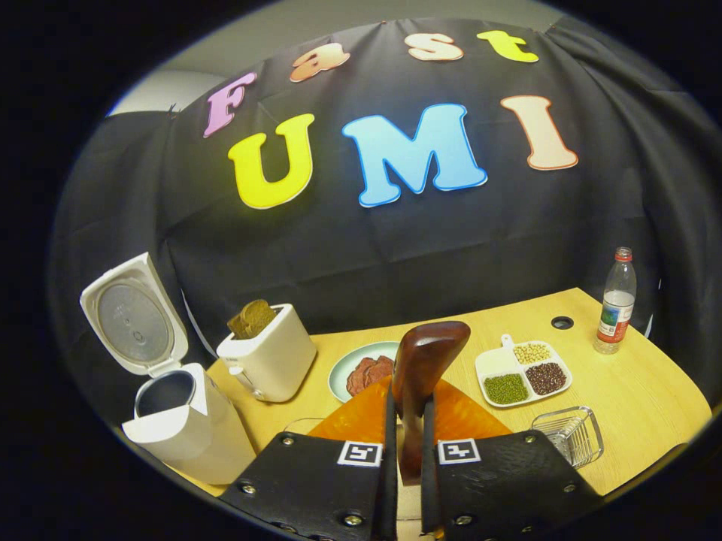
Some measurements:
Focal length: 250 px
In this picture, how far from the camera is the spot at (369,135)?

I'd say 0.576 m.

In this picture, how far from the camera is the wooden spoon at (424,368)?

I'd say 0.089 m.

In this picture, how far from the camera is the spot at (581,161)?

I'd say 0.422 m.

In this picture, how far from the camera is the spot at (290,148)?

I'd say 0.632 m.

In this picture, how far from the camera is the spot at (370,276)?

I'd say 0.689 m.

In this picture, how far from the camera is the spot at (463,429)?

I'd say 0.072 m.

